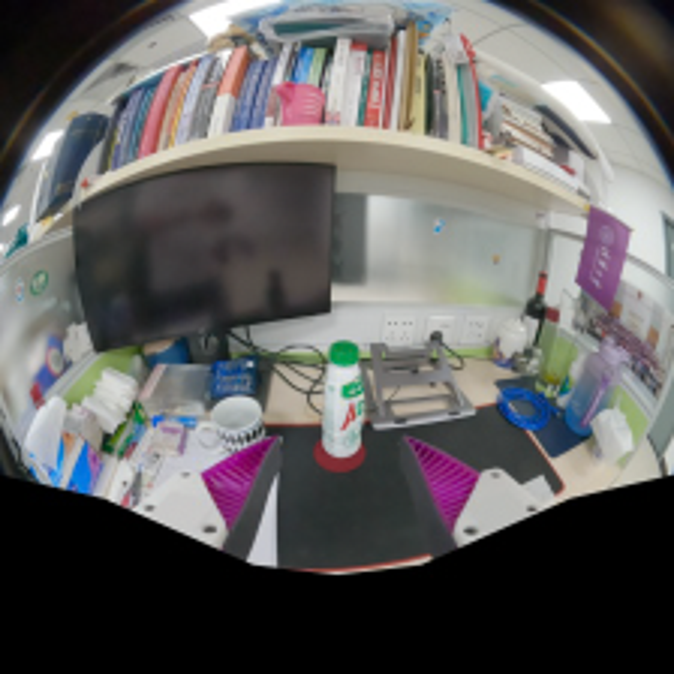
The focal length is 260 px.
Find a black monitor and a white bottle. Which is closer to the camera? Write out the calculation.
Black monitor: pixel (206, 251), depth ≈ 41.4 cm
White bottle: pixel (344, 407), depth ≈ 35.9 cm
Compare the depths: 35.9 < 41.4
Answer: white bottle
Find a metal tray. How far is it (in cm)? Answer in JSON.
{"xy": [413, 386], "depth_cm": 58.5}
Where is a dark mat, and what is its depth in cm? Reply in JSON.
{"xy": [338, 507], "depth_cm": 32.3}
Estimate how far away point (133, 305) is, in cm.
39.1
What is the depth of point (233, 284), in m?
0.462
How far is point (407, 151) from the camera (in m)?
0.301
